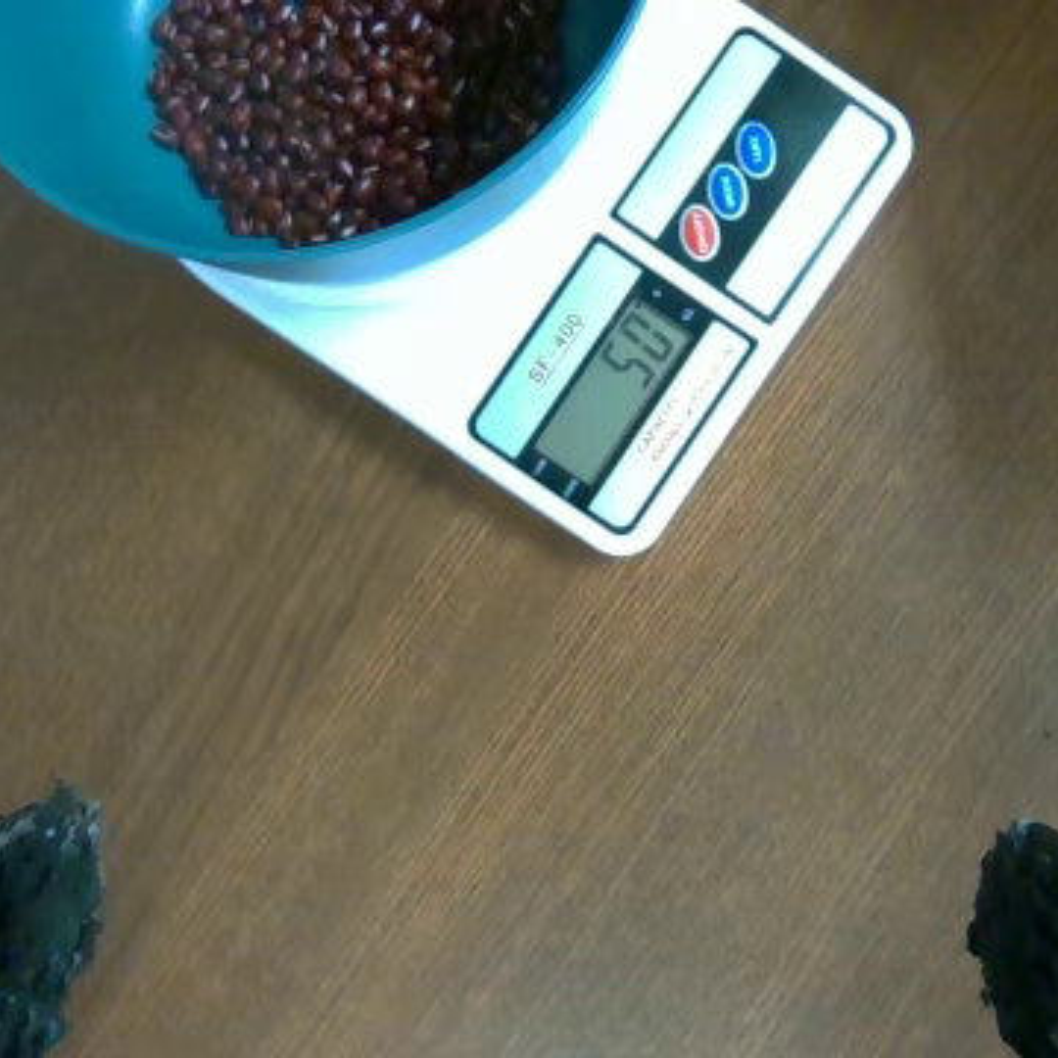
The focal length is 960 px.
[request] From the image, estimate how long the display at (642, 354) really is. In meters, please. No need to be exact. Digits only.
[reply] 0.05
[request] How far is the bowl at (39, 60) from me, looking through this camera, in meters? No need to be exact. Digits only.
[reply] 0.23
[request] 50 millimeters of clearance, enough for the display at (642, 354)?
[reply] yes
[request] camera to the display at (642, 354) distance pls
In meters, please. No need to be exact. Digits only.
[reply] 0.27
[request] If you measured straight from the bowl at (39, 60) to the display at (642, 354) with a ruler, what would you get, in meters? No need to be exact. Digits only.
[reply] 0.17
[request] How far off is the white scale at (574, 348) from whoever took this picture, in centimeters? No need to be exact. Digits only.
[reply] 27
